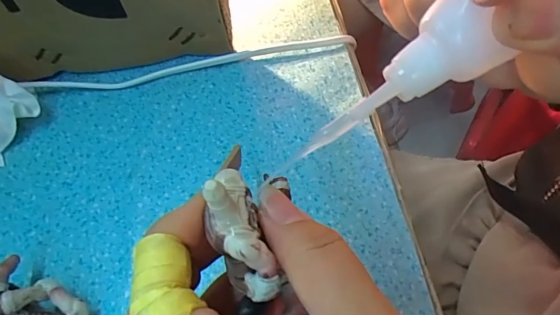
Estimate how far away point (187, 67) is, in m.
0.264
